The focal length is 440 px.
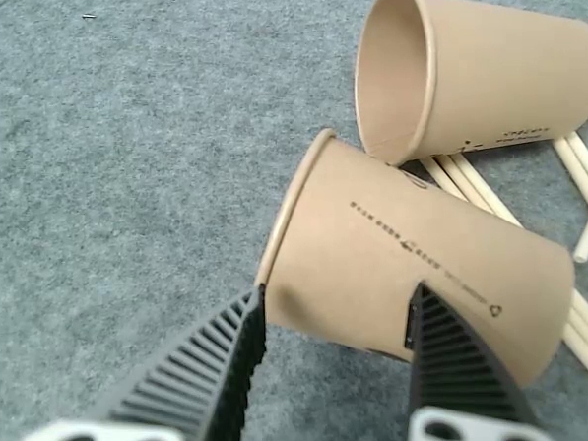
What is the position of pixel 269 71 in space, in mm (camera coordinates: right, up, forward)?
(-14, 83, 248)

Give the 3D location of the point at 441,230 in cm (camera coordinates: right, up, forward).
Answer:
(4.2, -0.3, 12.6)

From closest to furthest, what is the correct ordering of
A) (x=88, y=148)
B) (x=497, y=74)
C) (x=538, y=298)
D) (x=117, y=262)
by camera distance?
1. (x=538, y=298)
2. (x=497, y=74)
3. (x=117, y=262)
4. (x=88, y=148)

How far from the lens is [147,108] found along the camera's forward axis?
0.782 ft

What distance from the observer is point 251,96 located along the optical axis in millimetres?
239

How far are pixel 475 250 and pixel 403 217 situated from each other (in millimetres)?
22

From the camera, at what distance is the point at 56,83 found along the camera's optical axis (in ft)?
0.827

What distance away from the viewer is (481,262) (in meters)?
0.123

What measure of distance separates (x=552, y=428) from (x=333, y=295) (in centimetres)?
9.5

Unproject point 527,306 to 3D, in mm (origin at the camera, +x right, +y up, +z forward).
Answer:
(64, -24, 121)

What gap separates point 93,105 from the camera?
9.51 inches

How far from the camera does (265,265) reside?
0.421 ft

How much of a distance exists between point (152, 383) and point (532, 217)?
0.171 meters

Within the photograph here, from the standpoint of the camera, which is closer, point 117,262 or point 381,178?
point 381,178

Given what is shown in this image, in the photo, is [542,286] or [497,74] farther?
[497,74]

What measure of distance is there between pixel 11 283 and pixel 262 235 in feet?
0.354

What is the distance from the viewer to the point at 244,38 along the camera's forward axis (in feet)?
0.864

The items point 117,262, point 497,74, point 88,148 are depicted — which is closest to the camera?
point 497,74

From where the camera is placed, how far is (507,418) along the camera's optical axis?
0.074 metres

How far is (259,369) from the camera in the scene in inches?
6.59

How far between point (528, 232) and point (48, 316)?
0.181 metres

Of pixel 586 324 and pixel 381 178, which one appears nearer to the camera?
pixel 381 178

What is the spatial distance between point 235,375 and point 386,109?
15.1 centimetres
